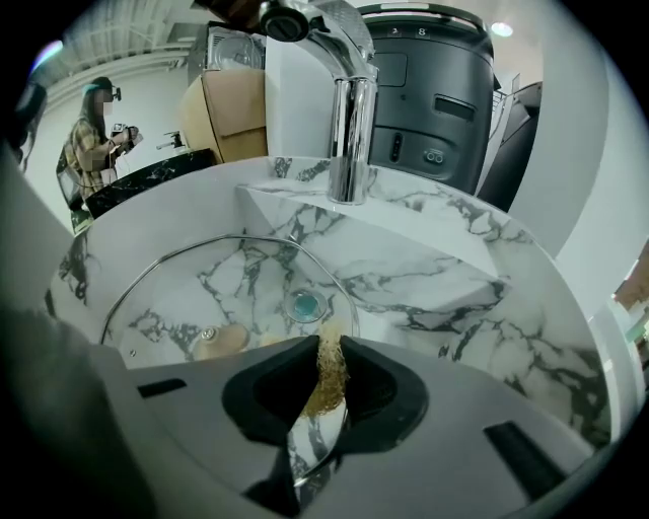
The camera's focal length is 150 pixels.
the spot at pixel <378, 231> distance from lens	13.5 centimetres
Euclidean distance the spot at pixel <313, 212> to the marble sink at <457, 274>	15.6 centimetres
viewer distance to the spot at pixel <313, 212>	16.8 centimetres
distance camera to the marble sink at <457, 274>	10.9 centimetres
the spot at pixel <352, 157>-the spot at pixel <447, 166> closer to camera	the spot at pixel <352, 157>
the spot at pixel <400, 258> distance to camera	13.7 centimetres
